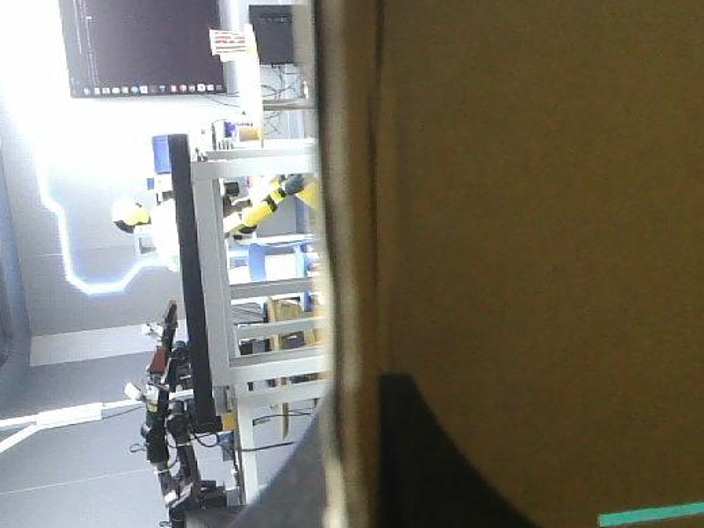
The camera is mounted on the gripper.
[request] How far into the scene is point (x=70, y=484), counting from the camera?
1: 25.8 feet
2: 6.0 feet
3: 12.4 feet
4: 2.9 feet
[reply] 3
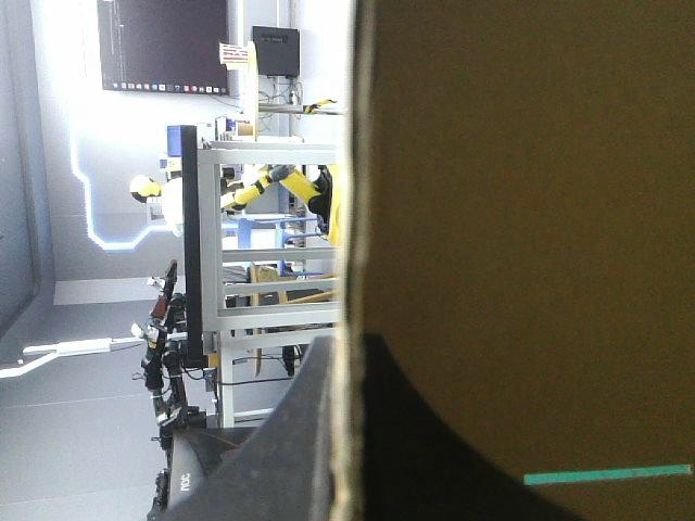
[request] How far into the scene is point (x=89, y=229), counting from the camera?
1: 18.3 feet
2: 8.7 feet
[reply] 1
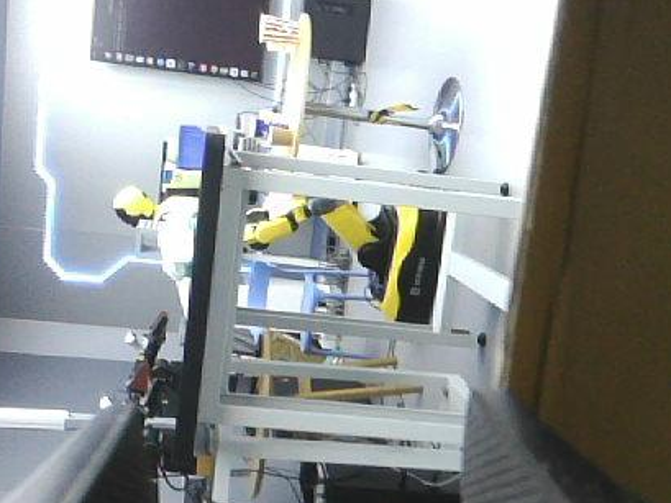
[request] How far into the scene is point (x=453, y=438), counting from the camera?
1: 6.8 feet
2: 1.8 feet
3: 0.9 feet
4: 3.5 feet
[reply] 1
